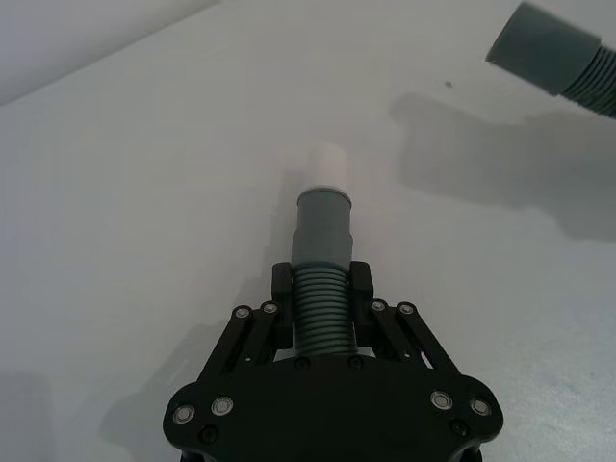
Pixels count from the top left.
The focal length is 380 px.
1. the depth at point (568,211)?
1) 167.5 centimeters
2) 82.8 centimeters
3) 20.2 centimeters
4) 40.9 centimeters
3
2. checking depth order, point (288,385) or point (603,310) nearer the camera?
1) point (288,385)
2) point (603,310)
1
3. What is the Euclidean distance between point (603,310) and point (584,398)?
1) 4.5 centimeters
2) 7.1 centimeters
1
4. Distance to point (536,418) exceeds distance to point (489,435) by how much?
1) 10.0 centimeters
2) 5.7 centimeters
3) 17.6 centimeters
2
5. Please compute the straight-line distance between point (536,418) and point (486,23).
1) 50.6 centimeters
2) 94.7 centimeters
3) 27.1 centimeters
3
6. From where this photo was taken, how far away is point (486,23)?
1) 28.2 centimeters
2) 53.8 centimeters
1
7. Work out how far point (584,398) is from the camera's viewpoint.
1) 28.6 centimeters
2) 15.4 centimeters
2
